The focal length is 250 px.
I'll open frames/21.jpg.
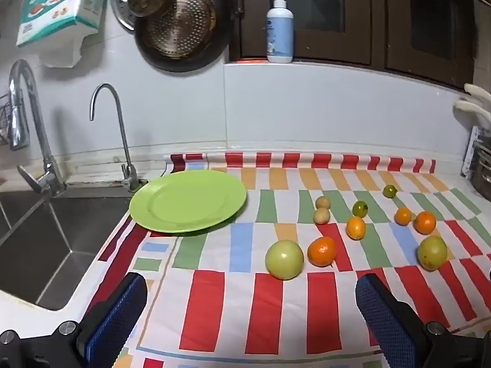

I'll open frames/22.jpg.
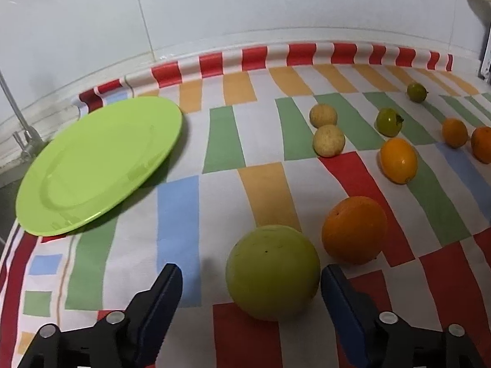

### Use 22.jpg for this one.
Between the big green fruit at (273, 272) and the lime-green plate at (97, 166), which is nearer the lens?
The big green fruit.

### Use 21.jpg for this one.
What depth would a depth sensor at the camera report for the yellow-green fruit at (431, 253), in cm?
28.7 centimetres.

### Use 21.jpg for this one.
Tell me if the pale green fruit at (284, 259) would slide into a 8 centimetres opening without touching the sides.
Yes.

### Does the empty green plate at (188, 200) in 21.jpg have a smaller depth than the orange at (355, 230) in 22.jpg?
No.

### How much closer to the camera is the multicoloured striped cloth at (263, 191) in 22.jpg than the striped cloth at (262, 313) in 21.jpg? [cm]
7.7 centimetres.

